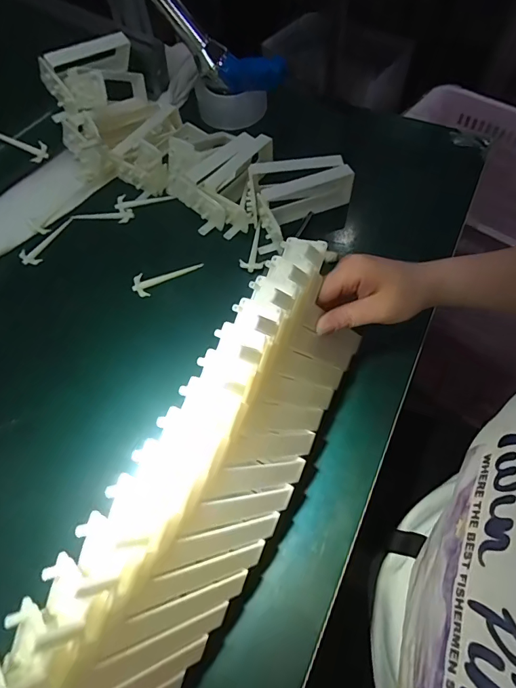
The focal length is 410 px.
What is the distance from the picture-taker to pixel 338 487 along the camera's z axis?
1.230 feet

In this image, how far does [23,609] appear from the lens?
0.238 m

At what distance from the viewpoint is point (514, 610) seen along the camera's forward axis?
201mm

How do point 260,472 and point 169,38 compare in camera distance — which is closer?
point 260,472

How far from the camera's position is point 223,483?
28.6cm

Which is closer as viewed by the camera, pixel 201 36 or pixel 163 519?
pixel 163 519

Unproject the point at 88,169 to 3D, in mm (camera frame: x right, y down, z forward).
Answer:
(-239, -246, 566)

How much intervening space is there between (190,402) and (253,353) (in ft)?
0.176

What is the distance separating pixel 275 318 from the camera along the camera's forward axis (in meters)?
0.303

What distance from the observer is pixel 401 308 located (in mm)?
353

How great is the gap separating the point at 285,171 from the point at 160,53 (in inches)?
12.08

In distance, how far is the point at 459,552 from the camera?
0.814 ft

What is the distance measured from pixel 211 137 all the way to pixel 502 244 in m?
0.502

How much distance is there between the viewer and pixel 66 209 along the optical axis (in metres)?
0.556

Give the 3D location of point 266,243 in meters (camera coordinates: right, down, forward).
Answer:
(0.011, -0.128, 0.513)

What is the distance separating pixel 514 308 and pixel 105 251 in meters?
0.466

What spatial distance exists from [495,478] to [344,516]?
149 millimetres

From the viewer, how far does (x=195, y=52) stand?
566 millimetres

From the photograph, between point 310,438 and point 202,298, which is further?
point 202,298

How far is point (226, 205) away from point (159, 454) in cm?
33.9

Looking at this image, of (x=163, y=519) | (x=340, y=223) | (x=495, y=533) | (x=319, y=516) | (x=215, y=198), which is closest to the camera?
(x=495, y=533)

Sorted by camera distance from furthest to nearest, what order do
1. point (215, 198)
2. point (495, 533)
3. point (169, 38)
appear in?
point (169, 38) > point (215, 198) > point (495, 533)

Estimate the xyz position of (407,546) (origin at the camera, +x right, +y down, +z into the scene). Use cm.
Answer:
(15.0, 20.3, 43.1)
